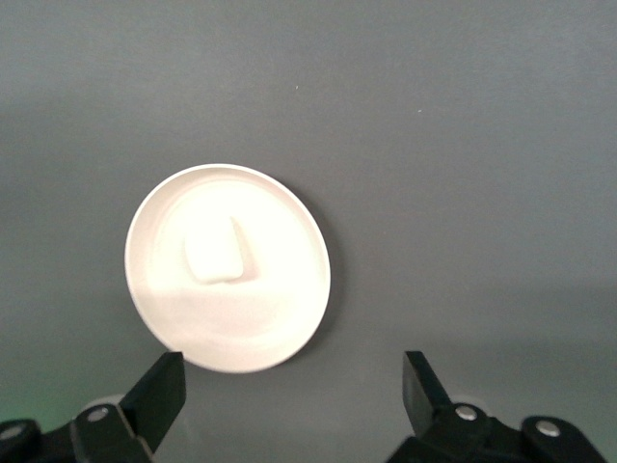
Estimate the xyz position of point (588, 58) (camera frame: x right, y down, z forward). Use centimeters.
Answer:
(21.9, -13.8, 29.2)

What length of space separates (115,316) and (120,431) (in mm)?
330

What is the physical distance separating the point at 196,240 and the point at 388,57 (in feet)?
0.748

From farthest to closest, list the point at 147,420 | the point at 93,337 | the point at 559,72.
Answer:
the point at 93,337
the point at 559,72
the point at 147,420

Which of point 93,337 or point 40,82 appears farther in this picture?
point 93,337

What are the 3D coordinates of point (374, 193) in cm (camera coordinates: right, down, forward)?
(5.6, -3.5, 33.2)

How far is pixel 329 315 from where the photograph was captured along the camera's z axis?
0.357 metres

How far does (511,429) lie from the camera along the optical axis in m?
0.106

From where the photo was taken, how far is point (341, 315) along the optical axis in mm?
355

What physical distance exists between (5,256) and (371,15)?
0.439 meters

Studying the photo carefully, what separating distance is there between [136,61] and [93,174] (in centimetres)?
11.7

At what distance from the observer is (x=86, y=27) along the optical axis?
0.344m

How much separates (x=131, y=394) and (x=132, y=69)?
32.3cm

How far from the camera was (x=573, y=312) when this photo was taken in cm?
32.4

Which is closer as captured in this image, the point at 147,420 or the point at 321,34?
the point at 147,420

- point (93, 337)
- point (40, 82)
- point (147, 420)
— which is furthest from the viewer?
point (93, 337)

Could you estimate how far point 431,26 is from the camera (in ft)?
0.997

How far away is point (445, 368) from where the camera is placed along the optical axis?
348 mm

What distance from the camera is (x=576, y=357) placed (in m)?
0.330

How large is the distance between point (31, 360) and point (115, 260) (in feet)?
0.538

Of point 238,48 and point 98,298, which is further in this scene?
point 98,298

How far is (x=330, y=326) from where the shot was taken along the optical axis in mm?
358

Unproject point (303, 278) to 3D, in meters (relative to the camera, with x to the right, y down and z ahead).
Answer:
(-0.007, 0.040, 0.334)
